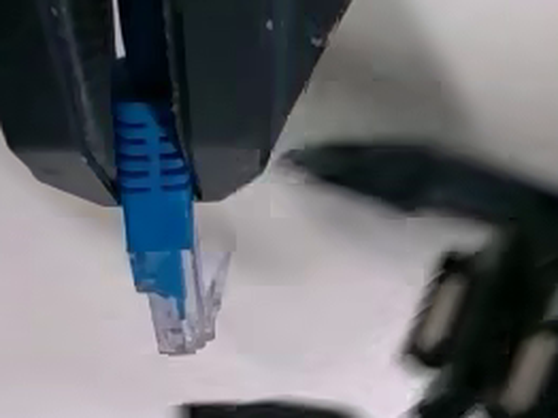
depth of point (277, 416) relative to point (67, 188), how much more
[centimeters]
11.3

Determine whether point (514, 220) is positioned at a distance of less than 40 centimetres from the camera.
Yes.

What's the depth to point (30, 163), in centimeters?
8.1

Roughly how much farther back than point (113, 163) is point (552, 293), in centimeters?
11.2

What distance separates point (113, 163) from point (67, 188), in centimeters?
0.6

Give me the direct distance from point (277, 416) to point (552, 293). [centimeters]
7.2

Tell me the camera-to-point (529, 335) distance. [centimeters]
20.1

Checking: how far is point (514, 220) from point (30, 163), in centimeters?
15.6

